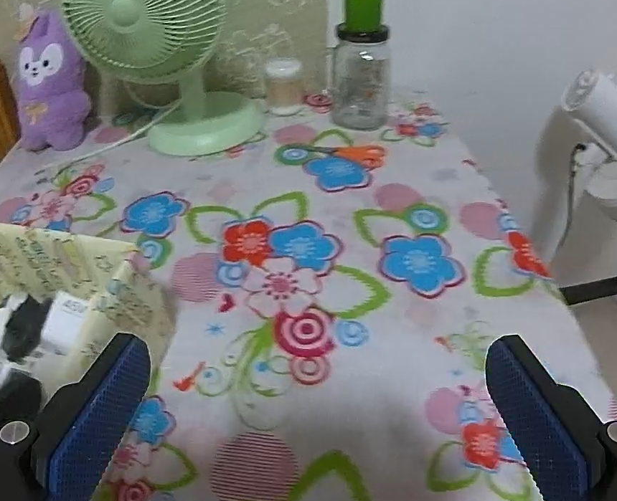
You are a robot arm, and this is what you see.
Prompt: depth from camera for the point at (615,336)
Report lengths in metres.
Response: ~1.131 metres.

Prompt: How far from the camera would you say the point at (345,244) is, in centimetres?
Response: ~42.5 centimetres.

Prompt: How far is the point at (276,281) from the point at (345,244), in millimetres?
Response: ~79 millimetres.

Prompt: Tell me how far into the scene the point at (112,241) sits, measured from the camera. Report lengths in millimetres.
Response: ~291 millimetres.

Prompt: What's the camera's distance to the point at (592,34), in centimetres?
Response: ~63.2 centimetres.

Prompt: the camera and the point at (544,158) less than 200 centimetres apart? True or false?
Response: True.

